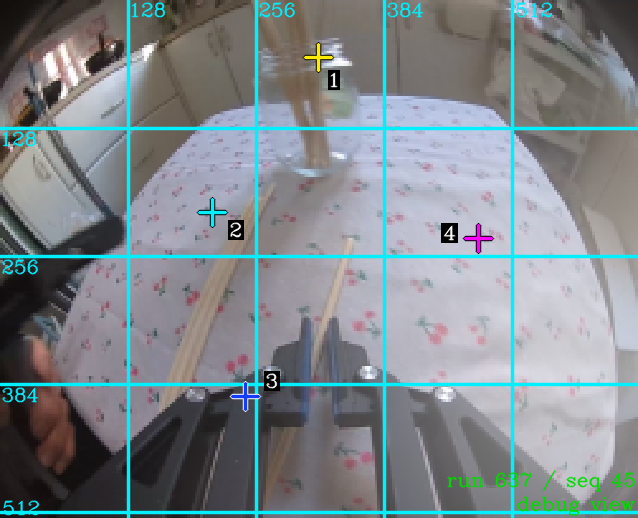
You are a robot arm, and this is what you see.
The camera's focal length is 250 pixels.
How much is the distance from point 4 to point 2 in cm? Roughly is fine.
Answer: In the real scene, point 4 and point 2 are separated by 22 cm, point to point.
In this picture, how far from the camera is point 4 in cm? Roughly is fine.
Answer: Relative to the camera, point 4 sits at a depth of 15 cm.
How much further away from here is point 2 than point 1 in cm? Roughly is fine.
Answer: The difference in camera distance, point 2 minus point 1, is 8 cm.
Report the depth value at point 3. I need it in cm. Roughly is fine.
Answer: Point 3 appears at a camera distance of 7 cm.
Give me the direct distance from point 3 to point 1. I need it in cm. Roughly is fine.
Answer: The direct distance between point 3 and point 1 works out to 20 cm.
